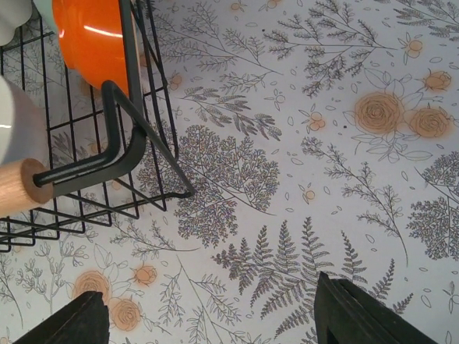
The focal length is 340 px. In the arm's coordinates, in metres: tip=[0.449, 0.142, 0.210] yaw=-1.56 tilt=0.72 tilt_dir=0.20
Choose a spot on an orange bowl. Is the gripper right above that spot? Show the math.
Orange bowl: at (87, 19)
Going straight down, the gripper lands at: (252, 290)
Offset right in the image ≈ -0.105 m
Offset up in the image ≈ 0.195 m
Image right, in the arm's axes = (cos(yaw), sin(yaw)) = (cos(-1.56), sin(-1.56)) = (0.011, -1.000)
Image up, in the arm's axes = (-sin(yaw), cos(yaw)) = (1.000, 0.011)
Move = offset right · image right + offset up · image up = -0.105 · (0.011, -1.000) + 0.195 · (1.000, 0.011) = (0.194, 0.107) m
Goal = tip + move = (0.449, 0.142) + (0.194, 0.107) = (0.643, 0.249) m
Distance to move = √(0.194² + 0.107²) = 0.222 m
Lined up (within 0.02 m)? 0.222 ≥ 0.02, so no
